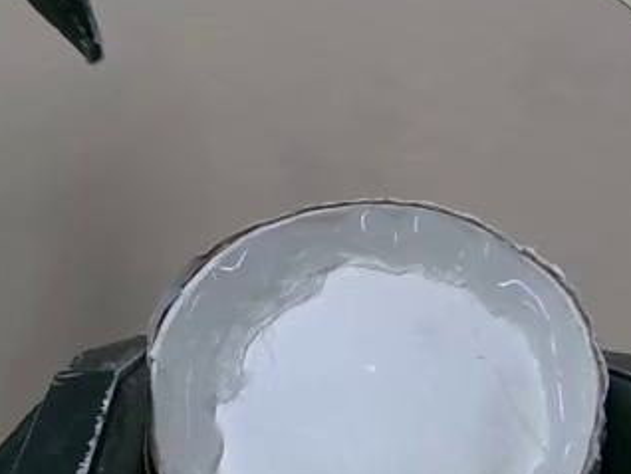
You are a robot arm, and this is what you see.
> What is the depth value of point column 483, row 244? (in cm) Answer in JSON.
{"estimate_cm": 9.7}
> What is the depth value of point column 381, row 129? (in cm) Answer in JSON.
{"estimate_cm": 34.1}
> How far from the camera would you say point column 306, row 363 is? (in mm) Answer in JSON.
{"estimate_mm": 89}
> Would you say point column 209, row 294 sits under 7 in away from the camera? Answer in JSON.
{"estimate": true}
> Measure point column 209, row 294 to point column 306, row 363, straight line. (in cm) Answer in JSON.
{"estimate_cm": 1.5}
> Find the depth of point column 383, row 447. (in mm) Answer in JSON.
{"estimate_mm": 81}
